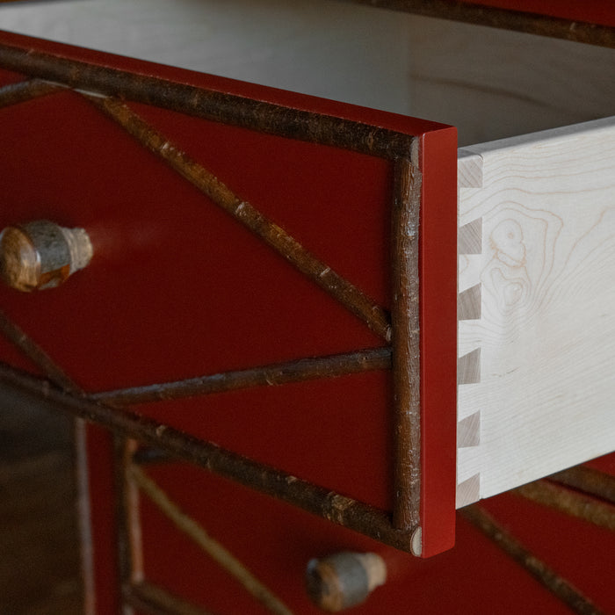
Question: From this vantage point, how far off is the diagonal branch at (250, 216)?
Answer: About 81.2 cm

